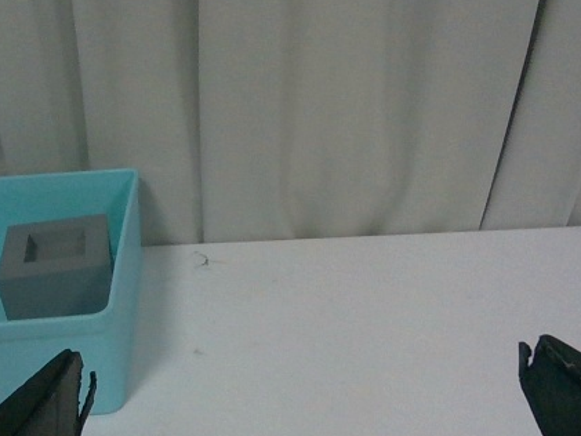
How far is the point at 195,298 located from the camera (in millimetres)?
528

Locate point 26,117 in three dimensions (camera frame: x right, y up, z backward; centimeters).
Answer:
(-25.4, 9.7, -50.9)

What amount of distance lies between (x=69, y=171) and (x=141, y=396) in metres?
0.254

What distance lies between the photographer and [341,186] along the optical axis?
0.605m

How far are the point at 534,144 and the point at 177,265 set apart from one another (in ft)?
1.277

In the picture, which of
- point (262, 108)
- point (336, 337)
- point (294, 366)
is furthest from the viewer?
point (262, 108)

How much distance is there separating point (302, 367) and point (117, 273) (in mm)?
173

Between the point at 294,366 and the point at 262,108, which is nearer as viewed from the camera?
the point at 294,366

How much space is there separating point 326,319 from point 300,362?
0.197 ft

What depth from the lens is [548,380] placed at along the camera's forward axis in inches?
3.86

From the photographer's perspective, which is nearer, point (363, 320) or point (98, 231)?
point (98, 231)

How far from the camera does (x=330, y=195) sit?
61.0 cm

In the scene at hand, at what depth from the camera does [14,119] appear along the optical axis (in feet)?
1.669

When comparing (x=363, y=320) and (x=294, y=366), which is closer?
(x=294, y=366)

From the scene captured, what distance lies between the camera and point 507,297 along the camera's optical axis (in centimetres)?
55.0

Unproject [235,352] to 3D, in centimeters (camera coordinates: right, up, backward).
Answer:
(-4.8, -11.6, -46.9)

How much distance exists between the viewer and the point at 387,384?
0.446 meters

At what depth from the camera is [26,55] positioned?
0.475 metres

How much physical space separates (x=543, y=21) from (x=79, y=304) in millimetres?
475

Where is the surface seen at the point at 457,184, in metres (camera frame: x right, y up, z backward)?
(0.178, 0.036, -0.610)

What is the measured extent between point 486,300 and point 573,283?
10.0 centimetres

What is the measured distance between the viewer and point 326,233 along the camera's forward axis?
0.637 meters

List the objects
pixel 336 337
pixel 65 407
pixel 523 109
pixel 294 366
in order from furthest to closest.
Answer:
1. pixel 523 109
2. pixel 336 337
3. pixel 294 366
4. pixel 65 407
